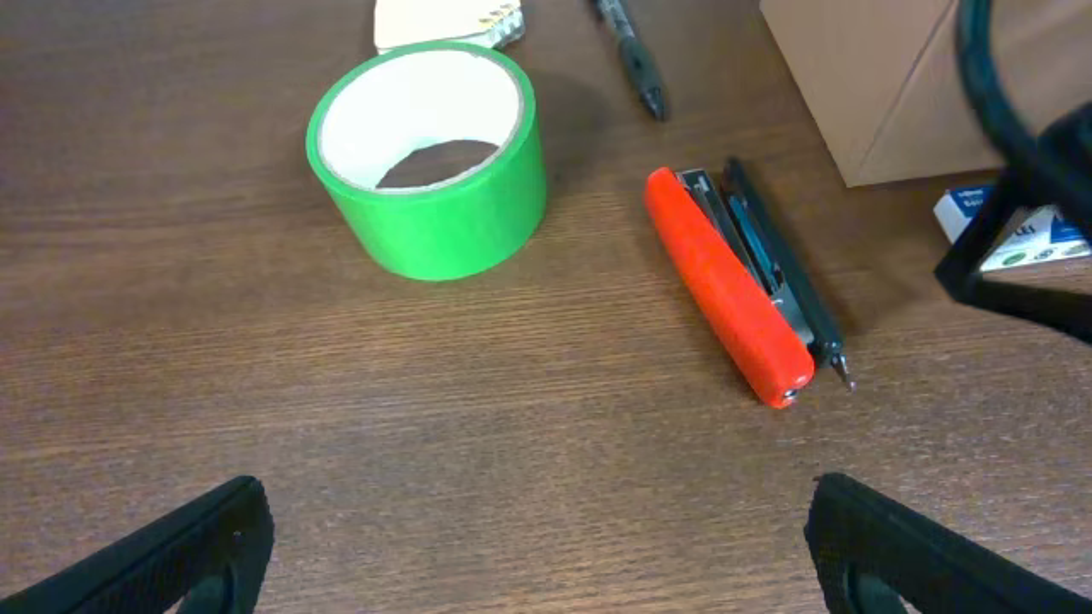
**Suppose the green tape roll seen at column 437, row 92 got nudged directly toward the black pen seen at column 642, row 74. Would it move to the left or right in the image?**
Right.

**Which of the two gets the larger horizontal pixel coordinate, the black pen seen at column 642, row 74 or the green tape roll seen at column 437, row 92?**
The black pen.

